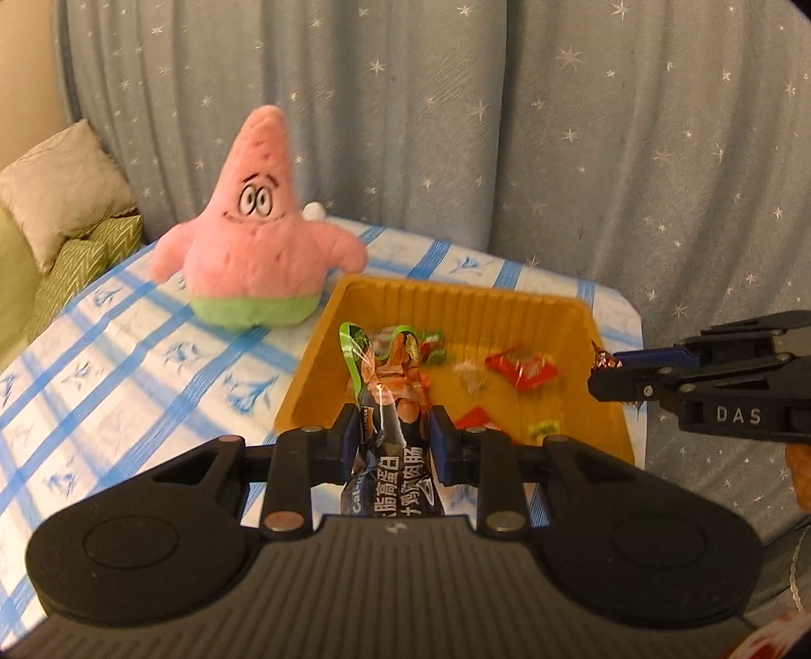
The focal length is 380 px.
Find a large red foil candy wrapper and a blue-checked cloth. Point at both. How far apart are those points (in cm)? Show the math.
Large red foil candy wrapper: pixel (525, 369), depth ≈ 34.8 cm
Blue-checked cloth: pixel (125, 385), depth ≈ 35.6 cm
Gap across the image ≈ 44.3 cm
Depth gap = 35.6 - 34.8 = 0.8 cm
Straight-line distance = √(gap across the image² + depth gap²) = √(44.3² + 0.8²) = 44.3 cm
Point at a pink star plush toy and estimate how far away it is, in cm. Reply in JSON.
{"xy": [254, 264], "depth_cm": 34.8}
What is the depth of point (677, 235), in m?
0.44
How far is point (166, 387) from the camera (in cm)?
36.0
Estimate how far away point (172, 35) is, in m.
0.56
